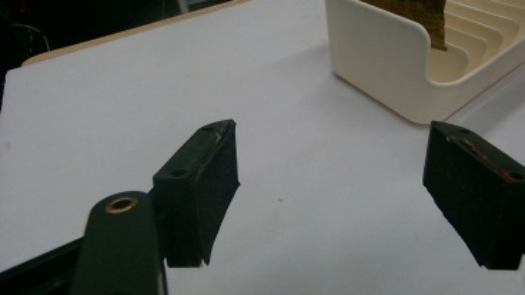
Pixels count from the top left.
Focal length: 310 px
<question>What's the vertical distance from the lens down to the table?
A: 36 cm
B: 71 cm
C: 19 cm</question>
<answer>C: 19 cm</answer>
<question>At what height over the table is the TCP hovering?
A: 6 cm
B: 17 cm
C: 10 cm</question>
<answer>C: 10 cm</answer>
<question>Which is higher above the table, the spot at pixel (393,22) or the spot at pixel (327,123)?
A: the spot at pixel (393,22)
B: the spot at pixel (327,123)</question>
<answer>A: the spot at pixel (393,22)</answer>
